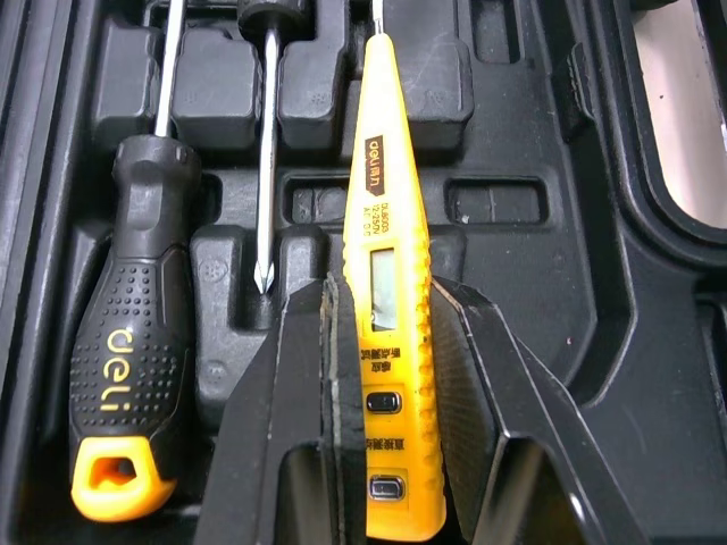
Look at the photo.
Input: Which is closer: point (699,25), the yellow tester pen at (386,227)? Return JSON.
Output: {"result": "yellow tester pen at (386,227)"}
Input: Checking: how far is point (483,118) from my camera right now? [mm] Return JSON.
Output: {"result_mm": 127}
Input: How far off is point (585,324) from whoever took this picture? [mm] Return JSON.
Output: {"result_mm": 117}
Input: Check whether point (342,385) lies at a greater depth than point (91,217). Return JSON.
Output: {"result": false}
Input: Length of the straight line joining point (690,309) and the yellow tester pen at (386,227)? [mm] Return JSON.
Output: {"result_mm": 79}
